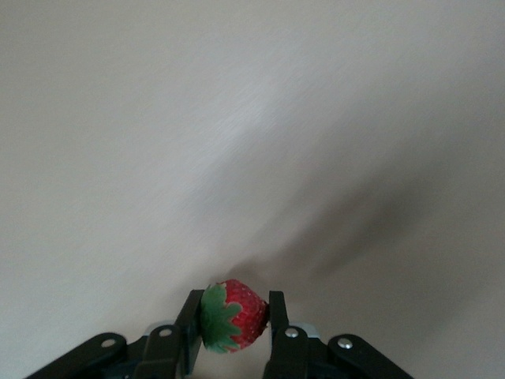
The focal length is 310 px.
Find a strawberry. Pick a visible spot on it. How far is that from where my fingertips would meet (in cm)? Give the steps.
Where the fingertips would meet: pixel (235, 308), depth ≈ 16.4 cm
Strawberry: pixel (233, 317), depth ≈ 13.5 cm
Ahead = object depth - fingertip depth = 13.5 - 16.4 = -2.9 cm
Right of the fingertips ≈ 0.1 cm
Down from the fingertips ≈ -0.7 cm
Total distance = sqrt(ahead^2 + right^2 + down^2) = sqrt((-2.9)^2 + 0.1^2 + (-0.7)^2) = 3.0 cm
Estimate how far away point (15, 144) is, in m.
0.182
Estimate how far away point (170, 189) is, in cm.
17.5
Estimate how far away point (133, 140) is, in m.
0.174
